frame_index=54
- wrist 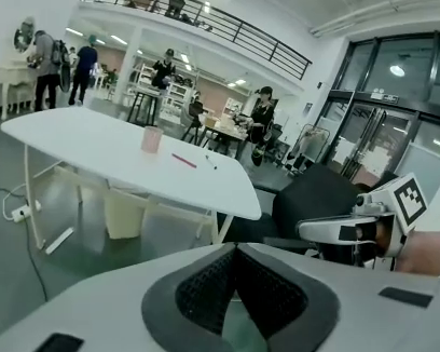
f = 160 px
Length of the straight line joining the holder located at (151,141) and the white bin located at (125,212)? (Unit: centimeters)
57.0 cm
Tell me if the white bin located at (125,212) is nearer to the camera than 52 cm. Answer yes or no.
no
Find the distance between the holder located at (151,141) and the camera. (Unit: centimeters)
69.4 cm
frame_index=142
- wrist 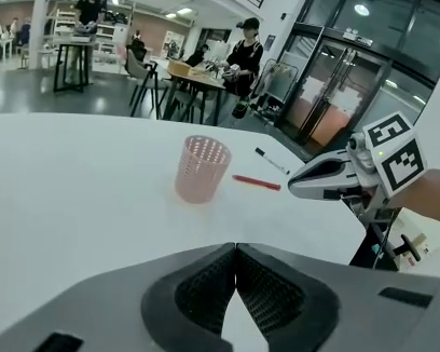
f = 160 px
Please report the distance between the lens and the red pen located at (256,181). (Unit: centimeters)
43.1 cm
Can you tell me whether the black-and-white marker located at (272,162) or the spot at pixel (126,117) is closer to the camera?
the spot at pixel (126,117)
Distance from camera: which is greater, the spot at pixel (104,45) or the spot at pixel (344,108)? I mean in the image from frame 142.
the spot at pixel (104,45)
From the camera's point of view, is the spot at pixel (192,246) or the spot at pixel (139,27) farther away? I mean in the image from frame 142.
the spot at pixel (139,27)
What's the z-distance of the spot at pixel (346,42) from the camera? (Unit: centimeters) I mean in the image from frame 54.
302.9 cm
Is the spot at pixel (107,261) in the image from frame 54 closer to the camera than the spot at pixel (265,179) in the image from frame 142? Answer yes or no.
no
